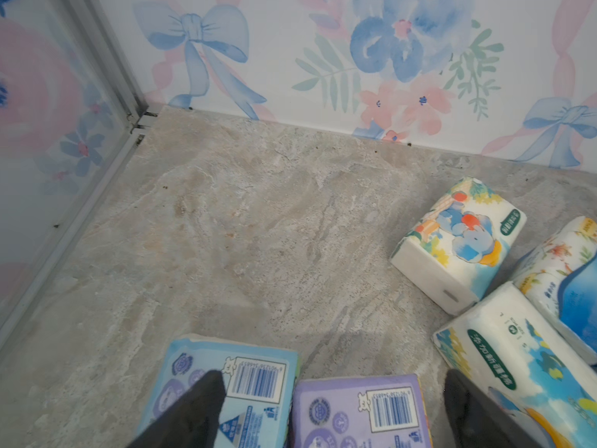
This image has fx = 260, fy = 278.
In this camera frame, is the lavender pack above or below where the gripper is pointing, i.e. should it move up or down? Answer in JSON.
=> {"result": "down"}
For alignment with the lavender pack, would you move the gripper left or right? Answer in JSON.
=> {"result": "right"}
